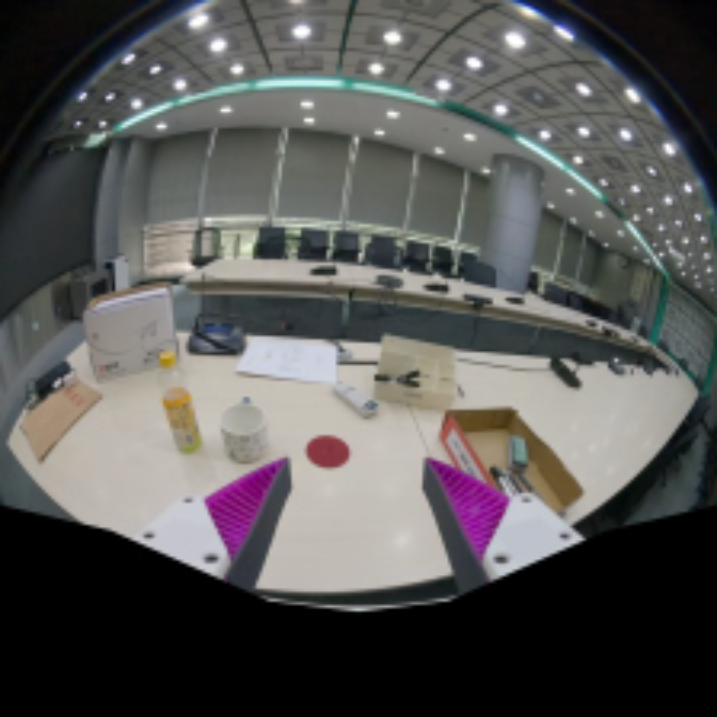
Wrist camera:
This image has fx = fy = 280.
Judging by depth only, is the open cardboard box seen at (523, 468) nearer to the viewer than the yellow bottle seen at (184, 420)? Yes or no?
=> No.
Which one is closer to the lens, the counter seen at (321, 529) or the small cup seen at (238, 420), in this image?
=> The counter.
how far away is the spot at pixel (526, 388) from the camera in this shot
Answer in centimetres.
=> 89.3 centimetres.
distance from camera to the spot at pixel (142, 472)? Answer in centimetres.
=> 38.6 centimetres.
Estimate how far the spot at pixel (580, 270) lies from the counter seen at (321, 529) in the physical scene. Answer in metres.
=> 11.076 metres.
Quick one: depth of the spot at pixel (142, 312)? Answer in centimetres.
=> 60.0 centimetres.
